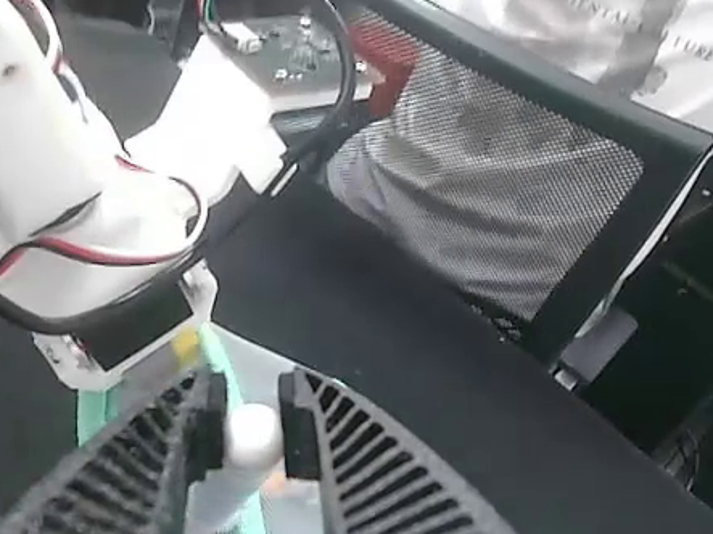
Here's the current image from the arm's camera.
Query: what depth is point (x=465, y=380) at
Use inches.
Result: 19.2
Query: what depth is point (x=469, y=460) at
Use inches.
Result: 17.0
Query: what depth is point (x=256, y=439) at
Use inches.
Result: 5.0
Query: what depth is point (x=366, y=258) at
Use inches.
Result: 21.8
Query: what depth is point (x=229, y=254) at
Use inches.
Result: 19.3
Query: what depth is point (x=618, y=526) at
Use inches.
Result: 17.4
